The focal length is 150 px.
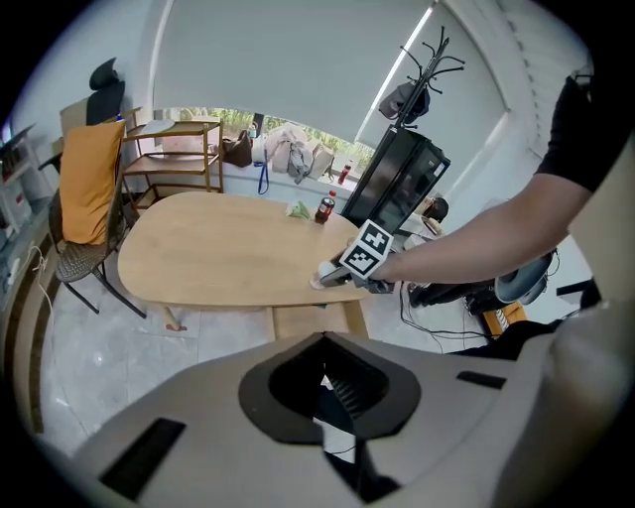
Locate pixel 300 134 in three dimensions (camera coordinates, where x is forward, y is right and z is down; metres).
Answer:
(0.991, -0.150, -0.960)

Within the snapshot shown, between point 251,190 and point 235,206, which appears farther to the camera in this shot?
point 251,190

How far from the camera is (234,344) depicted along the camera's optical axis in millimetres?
619

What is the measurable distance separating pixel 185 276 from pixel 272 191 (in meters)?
1.045

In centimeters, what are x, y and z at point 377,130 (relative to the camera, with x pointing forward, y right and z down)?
(108.3, 53.4, -114.7)

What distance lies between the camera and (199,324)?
600 mm

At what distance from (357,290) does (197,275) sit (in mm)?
513

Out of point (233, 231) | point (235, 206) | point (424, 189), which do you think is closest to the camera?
point (233, 231)

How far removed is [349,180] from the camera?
1481 mm

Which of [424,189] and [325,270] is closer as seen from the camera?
[325,270]

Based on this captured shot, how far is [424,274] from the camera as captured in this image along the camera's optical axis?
9.87 inches

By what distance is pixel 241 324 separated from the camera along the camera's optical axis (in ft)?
2.273

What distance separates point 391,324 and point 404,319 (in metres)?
0.173

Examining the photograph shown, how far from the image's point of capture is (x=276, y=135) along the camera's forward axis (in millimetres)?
923

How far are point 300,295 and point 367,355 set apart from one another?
14.89 inches

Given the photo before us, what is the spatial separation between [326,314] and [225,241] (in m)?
0.443

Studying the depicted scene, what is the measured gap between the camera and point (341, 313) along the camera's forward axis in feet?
1.881

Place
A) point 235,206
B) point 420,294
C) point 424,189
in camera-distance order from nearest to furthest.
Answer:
1. point 235,206
2. point 424,189
3. point 420,294

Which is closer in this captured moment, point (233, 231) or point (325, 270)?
point (325, 270)

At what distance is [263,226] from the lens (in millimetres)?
546

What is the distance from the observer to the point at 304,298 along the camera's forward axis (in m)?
0.432

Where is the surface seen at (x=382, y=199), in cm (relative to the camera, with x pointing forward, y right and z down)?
(104.4, 47.8, -42.1)

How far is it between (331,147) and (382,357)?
1592 millimetres
